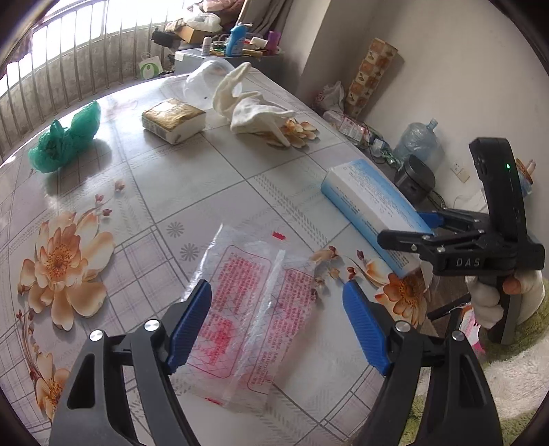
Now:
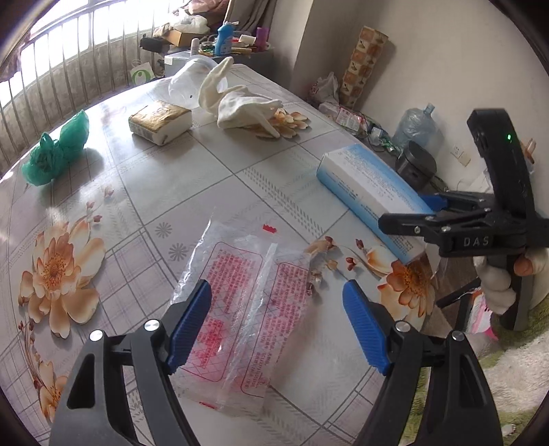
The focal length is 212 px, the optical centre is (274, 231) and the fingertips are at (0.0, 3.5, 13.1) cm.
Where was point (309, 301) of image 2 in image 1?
[313, 306]
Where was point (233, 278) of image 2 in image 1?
[243, 280]
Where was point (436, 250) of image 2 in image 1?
[430, 268]
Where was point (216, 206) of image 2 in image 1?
[228, 210]
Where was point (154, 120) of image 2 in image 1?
[169, 119]
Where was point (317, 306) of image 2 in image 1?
[320, 311]
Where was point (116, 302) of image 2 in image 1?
[124, 298]
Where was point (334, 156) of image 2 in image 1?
[339, 171]
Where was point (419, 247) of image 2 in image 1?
[414, 263]
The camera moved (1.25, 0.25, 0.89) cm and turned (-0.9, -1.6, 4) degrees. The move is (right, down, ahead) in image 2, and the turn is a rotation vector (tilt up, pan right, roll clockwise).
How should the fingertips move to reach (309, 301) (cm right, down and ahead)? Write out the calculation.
In image 1: (313, 306)
Lens distortion: small
With the camera's turn undone = (313, 306) rotated by (0.9, 1.6, -4) degrees = (324, 300)
Disparity in x = 324 − 309 = 15 px
Pixels from centre = 324 − 274 = 50 px
Depth = (focal length × move right − pixels from centre × move ahead) ÷ disparity = (212 × 1.25 − 50 × 0.89) ÷ 15 = (265 − 44.5) ÷ 15 = 220.5 ÷ 15 = 14.7 cm
Right of the camera ≈ 2.6 cm
Down from the camera ≈ 5.1 cm
Offset = (right, down, depth) − fingertips = (2.6, 5.1, 14.7) − (0.0, 3.5, 13.1) = (2.6, 1.6, 1.6) cm
Between the fingers? no
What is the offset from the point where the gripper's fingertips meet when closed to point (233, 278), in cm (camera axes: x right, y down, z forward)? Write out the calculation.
In image 1: (243, 280)
Lens distortion: small
With the camera's turn undone = (243, 280) rotated by (0.9, 1.6, -4) degrees = (252, 278)
Disparity in x = 252 − 233 = 19 px
Pixels from centre = 252 − 274 = -22 px
Depth = (focal length × move right − pixels from centre × move ahead) ÷ disparity = (212 × 1.25 − (-22) × 0.89) ÷ 19 = (265 − (-19.58)) ÷ 19 = 284.58 ÷ 19 = 15.0 cm
Right of the camera = (x − centre x) × depth ÷ focal length = (233 − 274) × 15.0 ÷ 212 = -2.9 cm
Down from the camera = (y − centre y) × depth ÷ focal length = (278 − 231) × 15.0 ÷ 212 = 3.3 cm
Offset = (right, down, depth) − fingertips = (-2.9, 3.3, 15.0) − (0.0, 3.5, 13.1) = (-2.9, -0.2, 1.9) cm
Between the fingers? no
